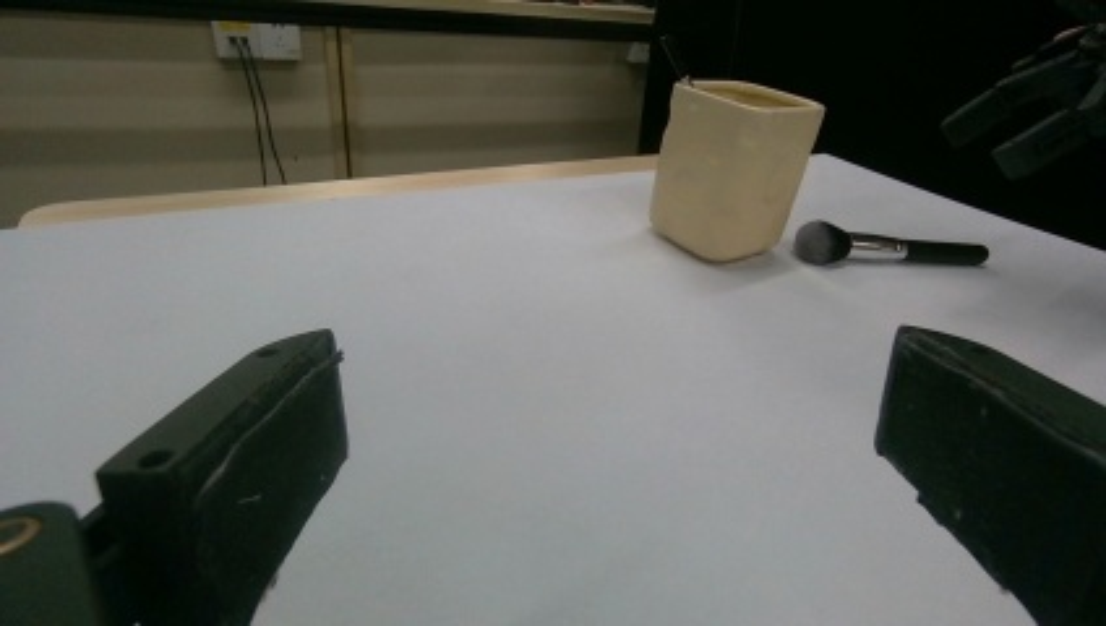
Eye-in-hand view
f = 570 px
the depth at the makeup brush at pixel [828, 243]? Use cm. 41.1 cm
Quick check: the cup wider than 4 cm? yes
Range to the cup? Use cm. 34.5 cm
